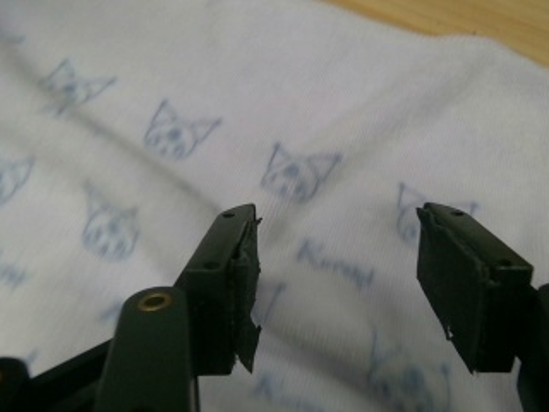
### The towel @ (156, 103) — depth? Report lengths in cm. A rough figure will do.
The depth is 17 centimeters.

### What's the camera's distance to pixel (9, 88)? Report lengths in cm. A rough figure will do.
Around 17 centimeters.

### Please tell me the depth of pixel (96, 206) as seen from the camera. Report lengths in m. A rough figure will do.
About 0.15 meters.

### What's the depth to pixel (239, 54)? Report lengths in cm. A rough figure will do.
Approximately 18 centimeters.

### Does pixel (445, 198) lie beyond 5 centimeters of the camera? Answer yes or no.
Yes.

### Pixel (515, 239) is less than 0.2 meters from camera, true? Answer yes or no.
Yes.

